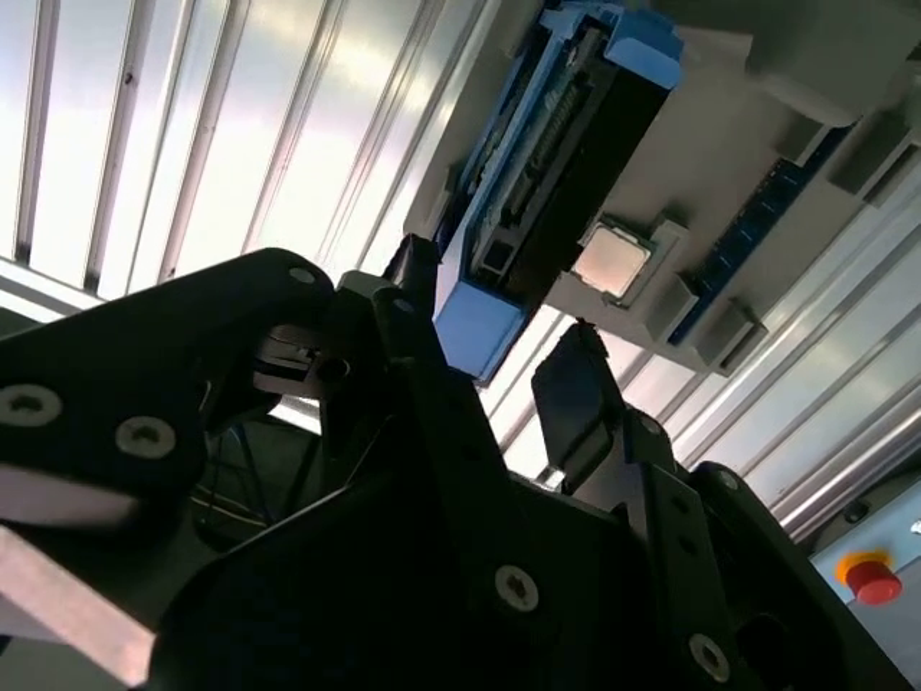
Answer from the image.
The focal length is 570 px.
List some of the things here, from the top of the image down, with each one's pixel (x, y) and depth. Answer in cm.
blue and black bracket: [540, 167]; 14.3 cm
red emergency stop button: [869, 577]; 37.1 cm

